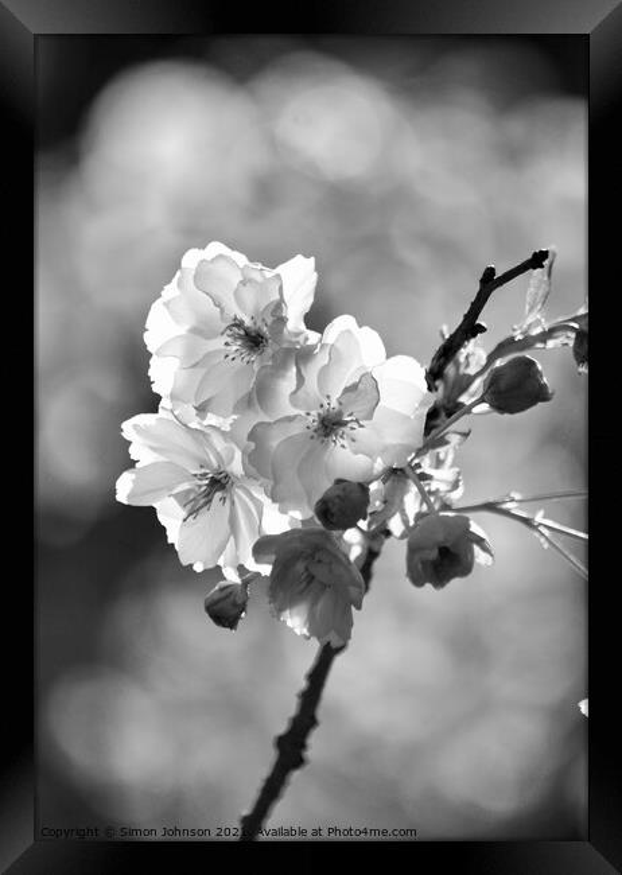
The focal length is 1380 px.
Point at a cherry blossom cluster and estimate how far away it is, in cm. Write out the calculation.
Pixel: (307, 440)
Edge pixels: (129, 420), (457, 469)
Size in pixels = sqrt((457 - 129)^2 + (469 - 420)^2) = 332 px
Real size ≈ 7.8 cm
Depth = focal length * real size / size in pixels = 1380 * 7.8 / 332 = 32.4 cm
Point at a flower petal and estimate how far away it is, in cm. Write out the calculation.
Pixel: (164, 440)
Edge pixels: (121, 426), (205, 455)
Size in pixels = sqrt((205 - 121)^2 + (455 - 426)^2) = 89 px
Real size ≈ 2.2 cm
Depth = focal length * real size / size in pixels = 1380 * 2.2 / 89 = 34.1 cm
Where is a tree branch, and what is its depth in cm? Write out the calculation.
Pixel: (296, 730)
Edge pixels: (248, 840), (377, 549)
Size in pixels = sqrt((377 - 248)^2 + (840 - 549)^2) = 318 px
Real size ≈ 8.4 cm
Depth = focal length * real size / size in pixels = 1380 * 8.4 / 318 = 36.5 cm
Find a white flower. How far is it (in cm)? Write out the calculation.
Pixel: (339, 417)
Edge pixels: (268, 489), (401, 356)
Size in pixels = sqrt((401 - 268)^2 + (489 - 356)^2) = 188 px
Real size ≈ 4.3 cm
Depth = focal length * real size / size in pixels = 1380 * 4.3 / 188 = 31.6 cm
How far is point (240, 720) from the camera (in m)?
0.46
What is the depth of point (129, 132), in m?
0.42
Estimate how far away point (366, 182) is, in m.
0.45
